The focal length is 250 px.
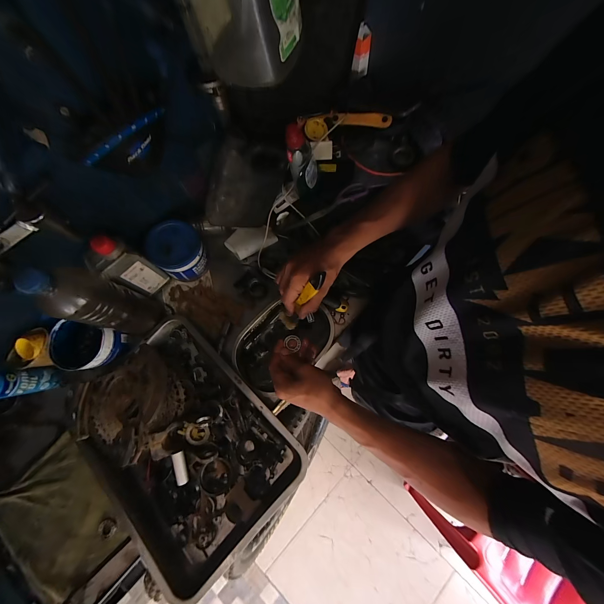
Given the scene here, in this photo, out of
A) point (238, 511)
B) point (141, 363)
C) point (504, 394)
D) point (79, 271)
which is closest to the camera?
point (504, 394)

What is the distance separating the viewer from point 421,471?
1.076 ft

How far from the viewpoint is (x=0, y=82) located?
0.230m

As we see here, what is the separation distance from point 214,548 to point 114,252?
52.3 cm

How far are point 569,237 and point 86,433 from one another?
0.678 meters

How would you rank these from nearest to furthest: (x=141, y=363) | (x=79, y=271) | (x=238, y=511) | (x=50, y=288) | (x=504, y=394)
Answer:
1. (x=504, y=394)
2. (x=50, y=288)
3. (x=79, y=271)
4. (x=238, y=511)
5. (x=141, y=363)

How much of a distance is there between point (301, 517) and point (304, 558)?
0.587ft

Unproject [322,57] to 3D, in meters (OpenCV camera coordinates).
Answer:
(0.040, -0.485, 0.505)

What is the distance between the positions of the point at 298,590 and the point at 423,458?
134.8 cm

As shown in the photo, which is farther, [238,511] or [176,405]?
[176,405]

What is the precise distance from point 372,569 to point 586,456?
57.88 inches

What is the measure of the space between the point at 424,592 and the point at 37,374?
5.380 ft

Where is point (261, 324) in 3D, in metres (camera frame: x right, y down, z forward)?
(-0.087, 0.048, 0.539)

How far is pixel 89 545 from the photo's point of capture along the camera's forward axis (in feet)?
1.493

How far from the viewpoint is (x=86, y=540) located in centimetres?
45.6

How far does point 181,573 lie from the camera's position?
0.392m

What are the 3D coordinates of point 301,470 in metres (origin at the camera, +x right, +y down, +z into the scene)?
(0.000, 0.274, 0.413)

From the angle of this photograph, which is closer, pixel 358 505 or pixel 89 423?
pixel 89 423

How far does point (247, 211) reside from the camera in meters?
0.539

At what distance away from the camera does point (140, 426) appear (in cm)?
42.7

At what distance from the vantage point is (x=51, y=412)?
51.3 cm

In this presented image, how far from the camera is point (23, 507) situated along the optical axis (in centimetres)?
46.9

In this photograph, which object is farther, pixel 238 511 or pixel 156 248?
pixel 156 248
